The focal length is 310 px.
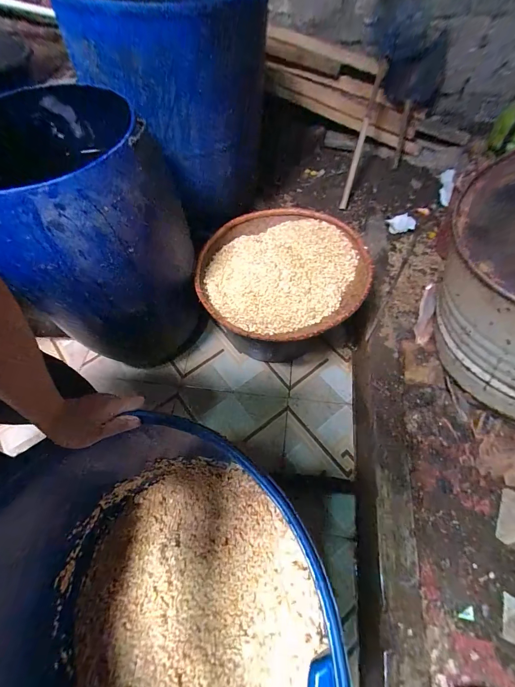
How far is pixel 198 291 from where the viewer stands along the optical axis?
0.940 meters

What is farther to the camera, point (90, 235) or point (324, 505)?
point (324, 505)

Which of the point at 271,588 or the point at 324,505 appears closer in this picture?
the point at 271,588

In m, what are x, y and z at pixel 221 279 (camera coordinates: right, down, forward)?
(-0.119, -0.210, 1.022)

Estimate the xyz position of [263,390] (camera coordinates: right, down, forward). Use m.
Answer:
(0.021, 0.173, 1.139)

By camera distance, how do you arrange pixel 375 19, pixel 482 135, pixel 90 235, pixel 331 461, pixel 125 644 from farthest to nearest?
pixel 482 135, pixel 375 19, pixel 331 461, pixel 125 644, pixel 90 235

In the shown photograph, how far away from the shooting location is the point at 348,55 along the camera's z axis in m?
1.328

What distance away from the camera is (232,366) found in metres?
1.191

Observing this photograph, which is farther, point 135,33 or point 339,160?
point 339,160

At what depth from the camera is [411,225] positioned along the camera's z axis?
129.1 cm

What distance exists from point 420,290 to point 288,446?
2.414ft

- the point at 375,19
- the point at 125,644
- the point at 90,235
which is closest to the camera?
the point at 90,235

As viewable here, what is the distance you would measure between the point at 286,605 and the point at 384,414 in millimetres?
543

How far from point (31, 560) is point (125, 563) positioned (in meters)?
0.237

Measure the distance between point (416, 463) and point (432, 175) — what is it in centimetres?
146.9

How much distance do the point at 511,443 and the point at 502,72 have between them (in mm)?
1507

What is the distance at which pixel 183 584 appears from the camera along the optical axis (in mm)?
722

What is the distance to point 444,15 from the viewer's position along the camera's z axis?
1.165m

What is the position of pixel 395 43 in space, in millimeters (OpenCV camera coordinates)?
(552, -1198, 1239)

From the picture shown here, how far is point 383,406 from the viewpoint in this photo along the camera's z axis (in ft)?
3.061

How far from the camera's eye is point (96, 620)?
0.746 metres

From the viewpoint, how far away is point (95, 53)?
74.0 cm

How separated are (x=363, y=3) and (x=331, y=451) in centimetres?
165.0
